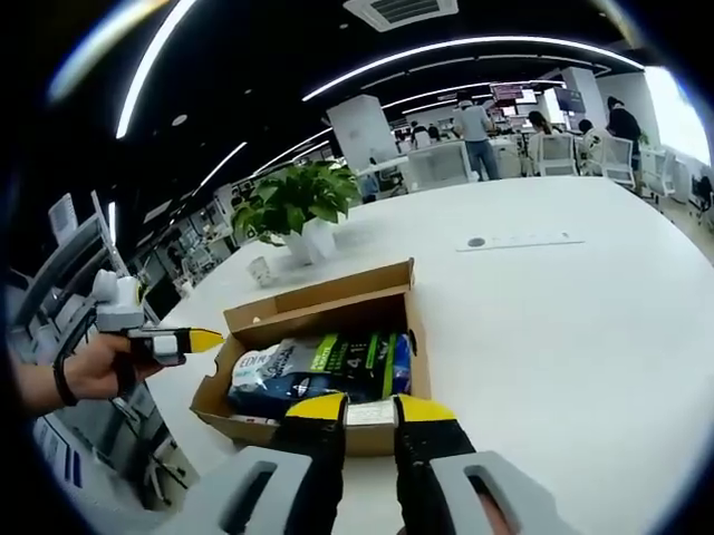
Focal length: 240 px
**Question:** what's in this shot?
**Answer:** A wide-angle view of an office with a white table holding an open cardboard box of packaged goods and a potted plant, with yellow-tipped grippers in front and people in the background.

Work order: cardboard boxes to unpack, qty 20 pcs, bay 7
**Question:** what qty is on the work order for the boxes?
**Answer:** The work order lists 20 pcs.

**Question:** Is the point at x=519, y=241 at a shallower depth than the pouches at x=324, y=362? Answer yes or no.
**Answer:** no

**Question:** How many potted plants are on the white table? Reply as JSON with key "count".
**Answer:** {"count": 1}

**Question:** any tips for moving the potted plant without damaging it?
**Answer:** Grip it by the white pot rather than the leaves, and keep it upright.

